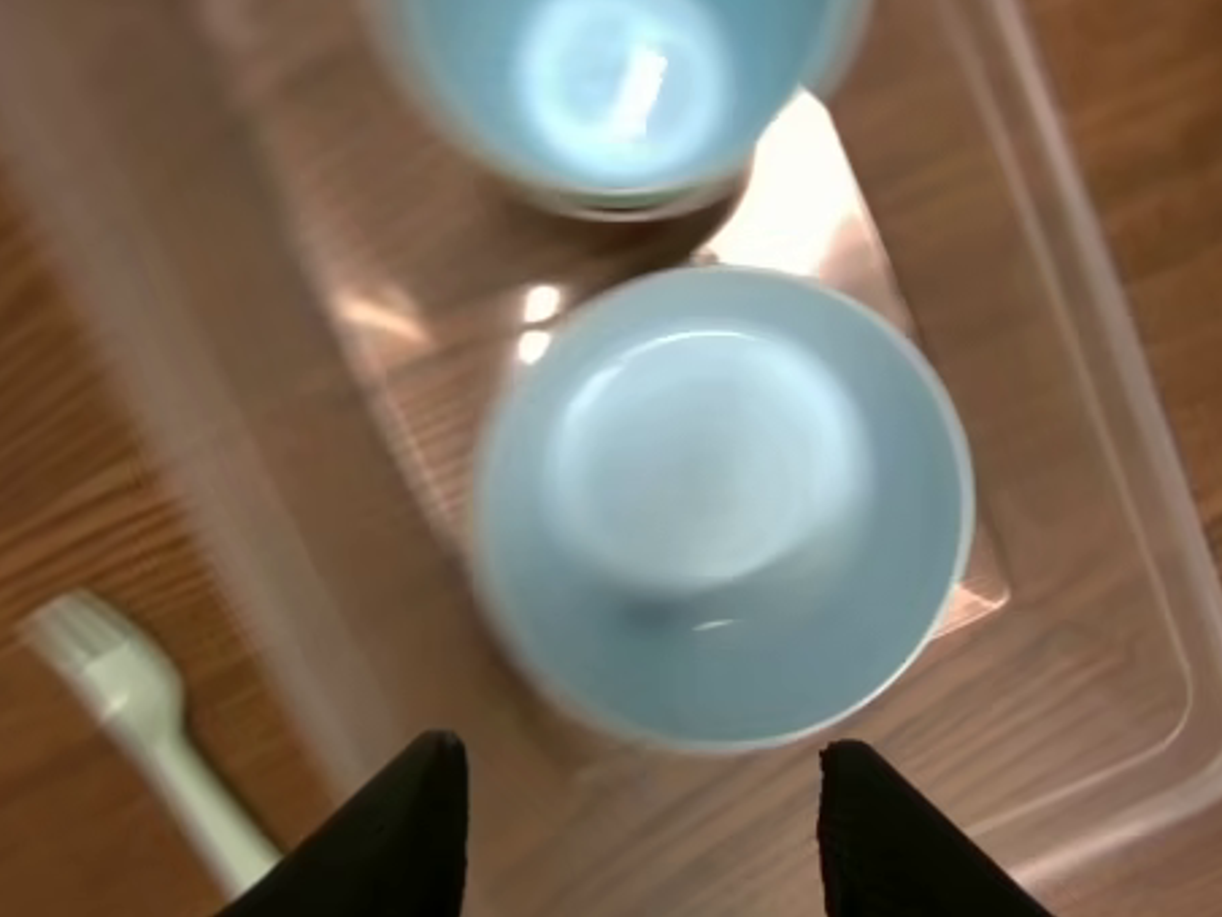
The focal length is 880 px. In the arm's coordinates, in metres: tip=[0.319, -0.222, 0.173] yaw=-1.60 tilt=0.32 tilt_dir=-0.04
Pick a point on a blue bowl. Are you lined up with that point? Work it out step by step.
Blue bowl: pixel (728, 496)
Where the gripper would land: (642, 502)
Gap right in the picture ≈ 0.025 m
Gap up in the picture ≈ 0.003 m
Picture right, in the arm's axes = (cos(yaw), sin(yaw)) = (cos(-1.60), sin(-1.60)) = (-0.029, -1.000)
Picture up, in the arm's axes = (-sin(yaw), cos(yaw)) = (1.000, -0.029)
Move = gap right × picture right + gap up × picture up = 0.025 × (-0.029, -1.000) + 0.003 × (1.000, -0.029) = (0.002, -0.025) m
New position = tip + move = (0.319, -0.222) + (0.002, -0.025) = (0.321, -0.247) m
Distance to move = √(0.002² + (-0.025)²) = 0.025 m
Lined up (within 0.02 m)? 0.025 ≥ 0.02, so no
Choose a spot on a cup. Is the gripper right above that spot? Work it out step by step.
Cup: pixel (606, 79)
Where the gripper would land: (642, 502)
Gap right in the picture ≈ -0.010 m
Gap up in the picture ≈ 0.110 m
Picture right, in the arm's axes = (cos(yaw), sin(yaw)) = (cos(-1.60), sin(-1.60)) = (-0.029, -1.000)
Picture up, in the arm's axes = (-sin(yaw), cos(yaw)) = (1.000, -0.029)
Move = gap right × picture right + gap up × picture up = -0.010 × (-0.029, -1.000) + 0.110 × (1.000, -0.029) = (0.110, 0.007) m
New position = tip + move = (0.319, -0.222) + (0.110, 0.007) = (0.429, -0.215) m
Distance to move = √(0.110² + 0.007²) = 0.110 m
Lined up (within 0.02 m)? 0.110 ≥ 0.02, so no
